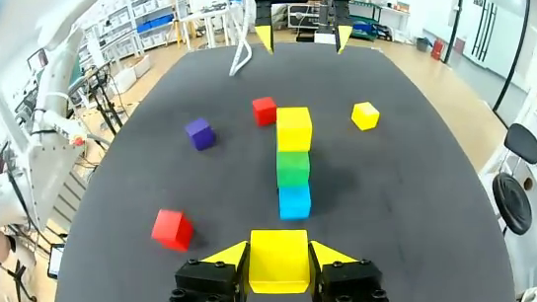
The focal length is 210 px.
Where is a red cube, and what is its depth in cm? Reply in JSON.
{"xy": [174, 230], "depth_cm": 17.4}
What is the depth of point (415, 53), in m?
2.938
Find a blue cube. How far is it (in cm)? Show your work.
Pixel: (294, 199)
Edge pixels: (280, 203), (310, 201)
Span in the image = √((310 - 280)² + (203 - 201)²) = 30 px
Actual span ≈ 2.9 cm
Depth = focal length · actual span / span in the image = 210 · 2.9 / 30 = 20.3 cm
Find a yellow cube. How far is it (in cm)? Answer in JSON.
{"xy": [364, 116], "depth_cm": 29.6}
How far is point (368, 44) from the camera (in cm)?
292.6
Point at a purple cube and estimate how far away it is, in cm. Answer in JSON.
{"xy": [199, 131], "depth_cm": 26.7}
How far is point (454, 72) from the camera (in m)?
2.641
